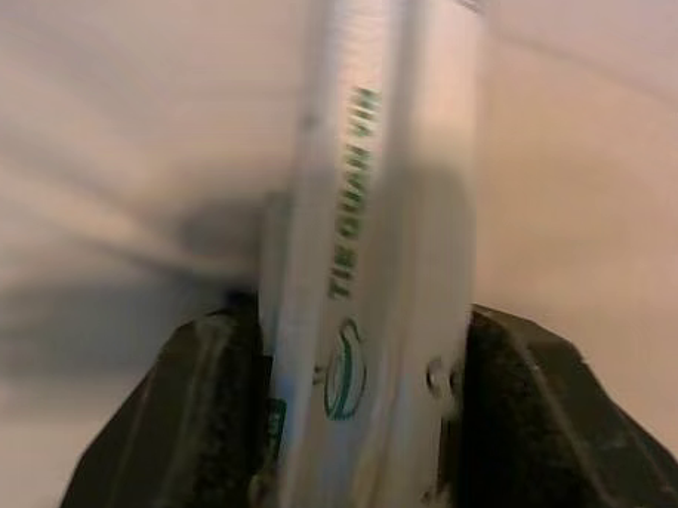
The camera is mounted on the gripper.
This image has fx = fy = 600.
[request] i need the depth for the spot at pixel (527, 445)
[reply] 6.7 centimetres.
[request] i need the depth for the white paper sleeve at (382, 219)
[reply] 8.2 centimetres.
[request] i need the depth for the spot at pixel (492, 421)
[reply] 7.6 centimetres.
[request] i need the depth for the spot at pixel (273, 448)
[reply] 7.7 centimetres.
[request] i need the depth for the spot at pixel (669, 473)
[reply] 6.3 centimetres.
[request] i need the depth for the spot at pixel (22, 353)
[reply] 9.4 centimetres.
